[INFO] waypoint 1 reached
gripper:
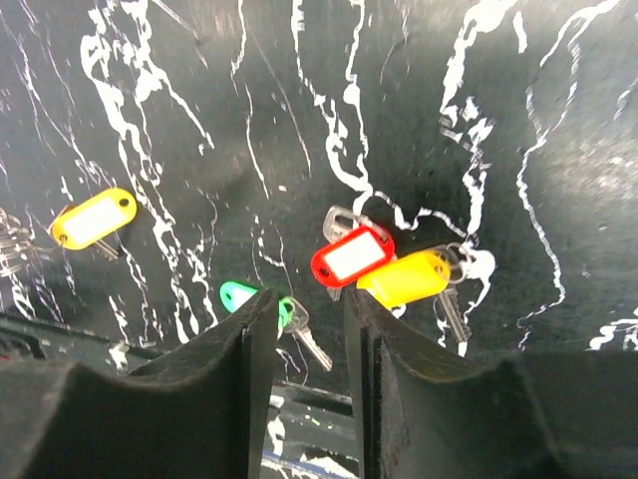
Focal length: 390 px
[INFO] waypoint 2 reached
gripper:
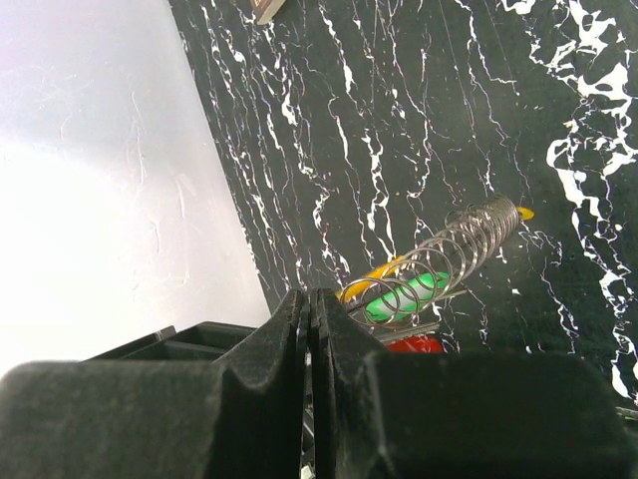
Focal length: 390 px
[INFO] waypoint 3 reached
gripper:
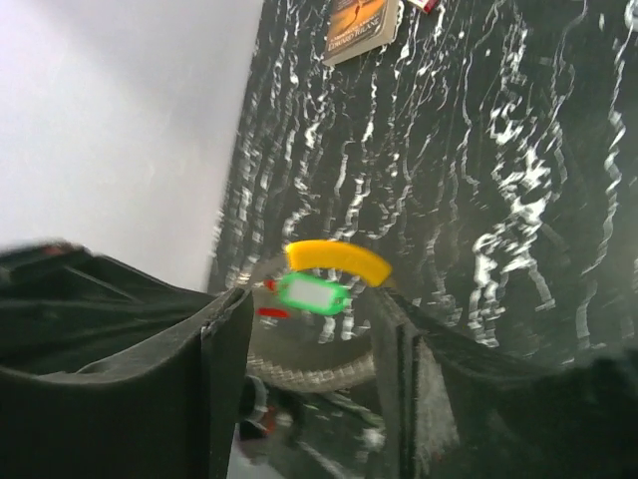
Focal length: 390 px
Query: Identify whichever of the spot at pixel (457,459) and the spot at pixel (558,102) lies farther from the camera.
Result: the spot at pixel (558,102)
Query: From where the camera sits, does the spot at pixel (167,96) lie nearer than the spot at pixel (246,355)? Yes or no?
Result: no
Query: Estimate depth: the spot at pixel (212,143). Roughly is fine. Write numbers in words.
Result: eight hundred twenty-four millimetres
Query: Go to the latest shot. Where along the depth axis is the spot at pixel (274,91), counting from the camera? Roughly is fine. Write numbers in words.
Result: seven hundred thirty-five millimetres
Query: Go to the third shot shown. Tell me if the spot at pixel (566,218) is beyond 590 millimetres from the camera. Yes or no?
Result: no
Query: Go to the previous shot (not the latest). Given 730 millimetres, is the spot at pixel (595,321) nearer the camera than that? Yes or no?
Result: yes
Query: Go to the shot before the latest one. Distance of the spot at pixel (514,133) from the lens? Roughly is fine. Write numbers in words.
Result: three hundred five millimetres
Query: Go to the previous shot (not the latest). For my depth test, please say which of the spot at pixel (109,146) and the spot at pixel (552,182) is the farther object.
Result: the spot at pixel (109,146)
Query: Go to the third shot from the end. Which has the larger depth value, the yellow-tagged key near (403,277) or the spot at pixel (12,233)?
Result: the spot at pixel (12,233)
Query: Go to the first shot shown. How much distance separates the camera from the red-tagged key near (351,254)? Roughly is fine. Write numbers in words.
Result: one hundred ninety-one millimetres
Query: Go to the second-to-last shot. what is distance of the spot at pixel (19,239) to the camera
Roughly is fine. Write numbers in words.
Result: five hundred ninety-three millimetres
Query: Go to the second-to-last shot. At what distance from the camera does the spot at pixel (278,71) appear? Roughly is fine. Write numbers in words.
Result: five hundred nineteen millimetres
